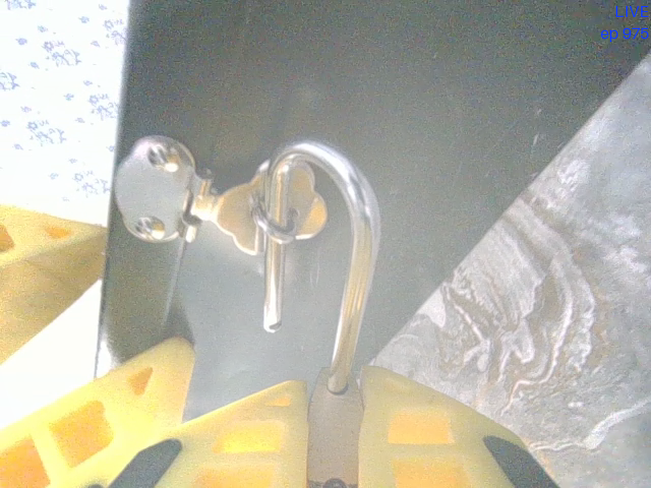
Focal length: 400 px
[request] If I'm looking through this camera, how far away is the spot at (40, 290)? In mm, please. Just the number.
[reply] 111
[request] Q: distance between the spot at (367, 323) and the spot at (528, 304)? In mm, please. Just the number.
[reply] 51
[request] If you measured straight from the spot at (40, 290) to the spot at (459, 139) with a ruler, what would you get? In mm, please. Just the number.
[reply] 118
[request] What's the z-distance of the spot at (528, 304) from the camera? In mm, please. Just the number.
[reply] 88
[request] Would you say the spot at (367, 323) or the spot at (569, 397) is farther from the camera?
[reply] spot at (367, 323)
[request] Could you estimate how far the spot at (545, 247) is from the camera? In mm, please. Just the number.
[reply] 86
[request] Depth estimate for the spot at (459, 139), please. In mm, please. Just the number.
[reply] 89
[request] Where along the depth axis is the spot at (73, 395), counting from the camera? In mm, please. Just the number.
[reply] 84
